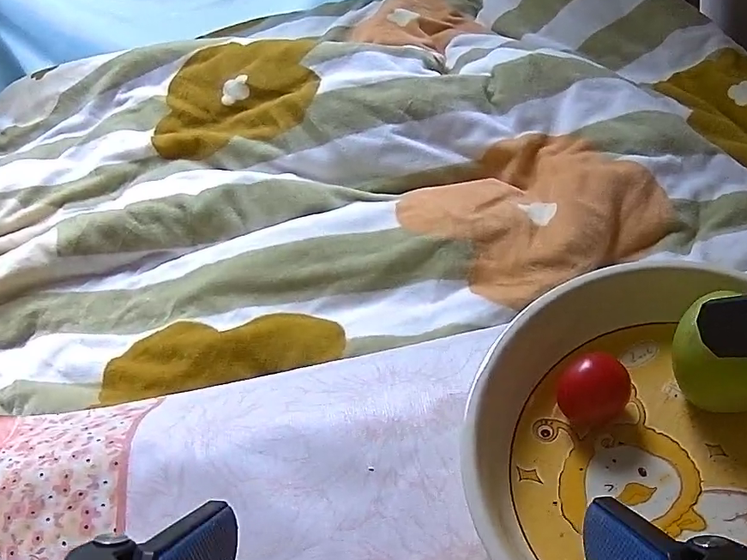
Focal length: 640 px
If this photo were mirrored left to right, would the green apple end up on the left half?
Options: yes | no
-> yes
If I drag the green apple straight away from the small red tomato seen at (593, 386), which way does it move in the image, left or right?
Options: left | right
-> right
